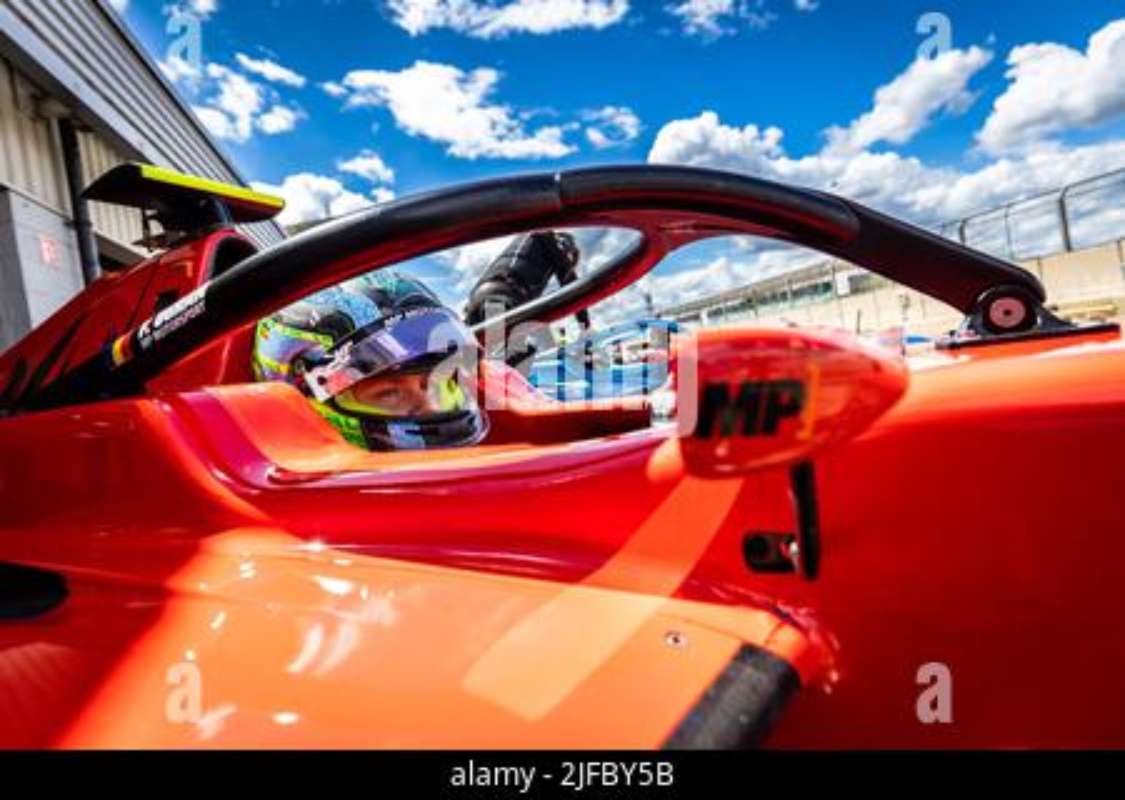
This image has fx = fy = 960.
What's the camera depth reading for the yellow accent on car located at (211, 186)? No need to be exact. -> 150cm
What's the distance from my viewpoint to the driver helmet located at (378, 363)? No need to be exact. -> 127cm
Say the depth of pixel (583, 476). No need to be exact. -> 86cm
